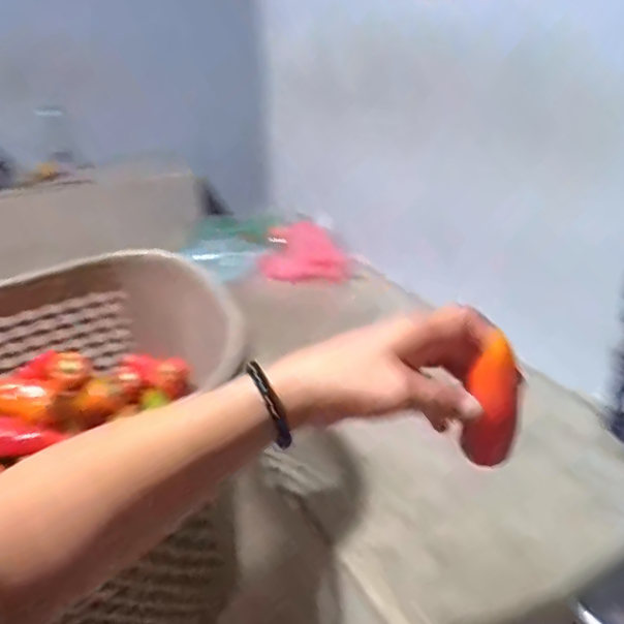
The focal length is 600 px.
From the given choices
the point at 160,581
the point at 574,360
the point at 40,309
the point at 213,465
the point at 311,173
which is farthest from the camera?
the point at 311,173

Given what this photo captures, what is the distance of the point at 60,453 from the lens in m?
0.324

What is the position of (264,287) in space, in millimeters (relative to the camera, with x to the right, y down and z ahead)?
(-100, -51, 1274)

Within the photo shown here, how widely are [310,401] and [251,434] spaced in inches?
1.50

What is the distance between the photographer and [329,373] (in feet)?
1.140

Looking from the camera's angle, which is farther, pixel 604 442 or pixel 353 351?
pixel 604 442

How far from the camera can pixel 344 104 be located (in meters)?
1.596

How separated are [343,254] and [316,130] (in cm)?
63.8

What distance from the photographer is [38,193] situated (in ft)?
7.525

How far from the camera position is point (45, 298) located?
691 mm

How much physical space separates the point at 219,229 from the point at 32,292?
2.941ft

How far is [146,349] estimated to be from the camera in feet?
2.533

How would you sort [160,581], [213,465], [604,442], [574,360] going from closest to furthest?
[213,465] → [160,581] → [604,442] → [574,360]

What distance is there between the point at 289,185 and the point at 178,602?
135.9 cm

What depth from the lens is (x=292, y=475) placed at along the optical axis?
2.534 ft

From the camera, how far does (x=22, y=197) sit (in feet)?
7.378

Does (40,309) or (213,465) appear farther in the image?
(40,309)

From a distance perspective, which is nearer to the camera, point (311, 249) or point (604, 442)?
point (604, 442)

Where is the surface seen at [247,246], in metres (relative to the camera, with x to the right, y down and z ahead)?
(-0.154, -0.157, 1.437)

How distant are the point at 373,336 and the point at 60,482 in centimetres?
18.8

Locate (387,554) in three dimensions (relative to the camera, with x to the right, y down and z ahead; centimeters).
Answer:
(8.2, 26.0, 64.6)

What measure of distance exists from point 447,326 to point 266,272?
94.5cm

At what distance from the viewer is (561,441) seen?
80.5 centimetres
